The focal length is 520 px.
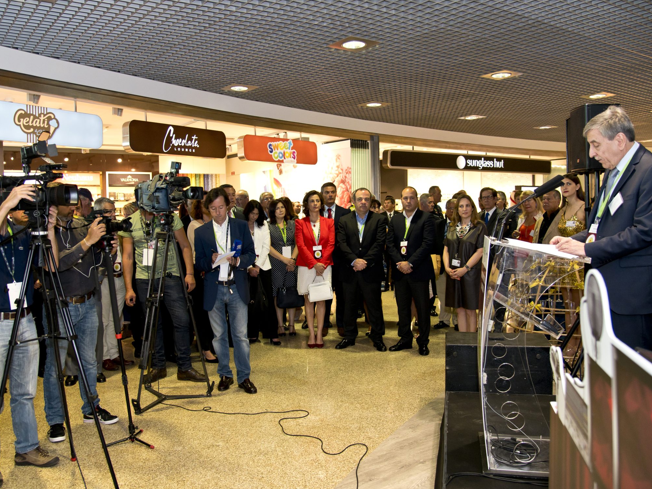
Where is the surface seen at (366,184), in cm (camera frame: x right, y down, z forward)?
(68, -102, 891)

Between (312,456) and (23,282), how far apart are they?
1.88 meters

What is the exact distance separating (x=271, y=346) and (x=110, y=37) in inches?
134

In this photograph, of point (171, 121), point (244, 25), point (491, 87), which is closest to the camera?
point (244, 25)

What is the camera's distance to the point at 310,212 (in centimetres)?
564

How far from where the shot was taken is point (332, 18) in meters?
4.12

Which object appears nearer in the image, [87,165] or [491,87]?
[491,87]

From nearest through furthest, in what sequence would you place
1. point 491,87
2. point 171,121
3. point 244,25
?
point 244,25 → point 491,87 → point 171,121

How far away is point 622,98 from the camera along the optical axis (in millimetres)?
7571

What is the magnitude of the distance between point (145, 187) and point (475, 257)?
10.2 feet

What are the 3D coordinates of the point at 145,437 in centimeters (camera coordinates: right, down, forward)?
(-119, 127, 340)

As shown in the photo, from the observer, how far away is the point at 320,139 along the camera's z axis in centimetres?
919

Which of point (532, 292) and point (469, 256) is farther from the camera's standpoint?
point (469, 256)

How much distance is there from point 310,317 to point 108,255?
2.30 metres

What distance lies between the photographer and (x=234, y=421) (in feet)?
11.9

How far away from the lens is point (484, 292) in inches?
99.2

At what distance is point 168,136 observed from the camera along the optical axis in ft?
19.7

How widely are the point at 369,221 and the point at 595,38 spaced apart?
2.69 m

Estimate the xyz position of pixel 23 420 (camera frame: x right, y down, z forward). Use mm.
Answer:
(-1733, 1008, 2932)

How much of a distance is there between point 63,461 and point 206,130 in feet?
14.5

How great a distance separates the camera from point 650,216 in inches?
87.0

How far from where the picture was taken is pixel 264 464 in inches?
119
